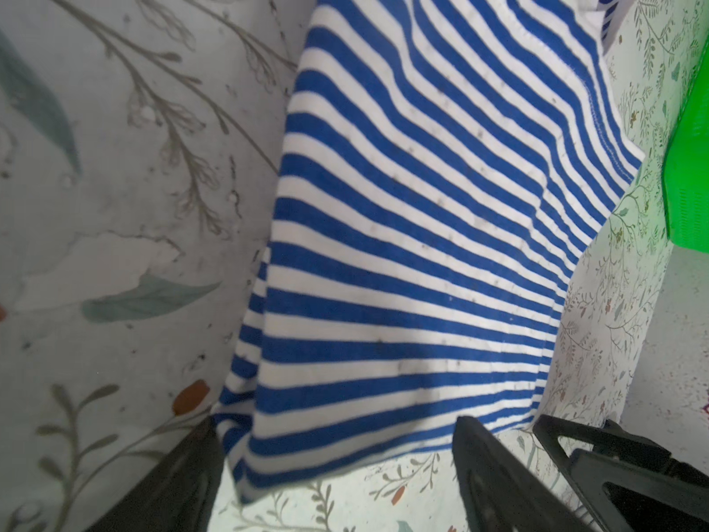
line length the surface at (603, 178) to the surface at (662, 168): 0.23 m
distance camera to the surface at (603, 178): 0.22 m
lens-to-surface at (223, 284) distance: 0.09 m
the surface at (63, 470) z-depth: 0.07 m
the surface at (231, 204) to the surface at (9, 333) dist: 0.06 m
the surface at (662, 168) depth (from camera): 0.35 m
the surface at (676, 209) observed depth: 0.39 m
lens-to-surface at (9, 333) distance: 0.07 m
